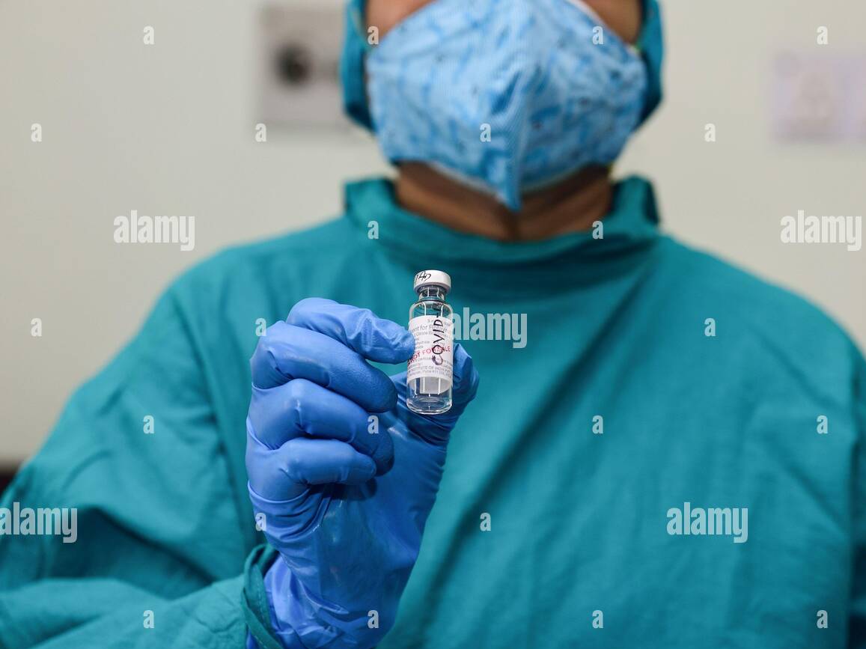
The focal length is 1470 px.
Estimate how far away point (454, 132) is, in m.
0.700
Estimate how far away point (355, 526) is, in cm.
58.1
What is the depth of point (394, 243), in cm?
73.2
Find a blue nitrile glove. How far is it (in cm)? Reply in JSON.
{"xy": [343, 474], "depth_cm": 55.7}
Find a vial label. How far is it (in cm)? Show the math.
Pixel: (431, 349)
Edge pixels: (430, 378), (432, 315)
Apparent size = √((432 − 430)² + (378 − 315)²) = 63 px
Actual size ≈ 2.3 cm
Depth = focal length × actual size ÷ apparent size = 1470 × 2.3 ÷ 63 = 53.7 cm
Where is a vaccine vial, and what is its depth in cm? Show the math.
Pixel: (431, 346)
Edge pixels: (429, 414), (433, 269)
Apparent size = √((433 − 429)² + (414 − 269)²) = 145 px
Actual size ≈ 5.5 cm
Depth = focal length × actual size ÷ apparent size = 1470 × 5.5 ÷ 145 = 55.8 cm
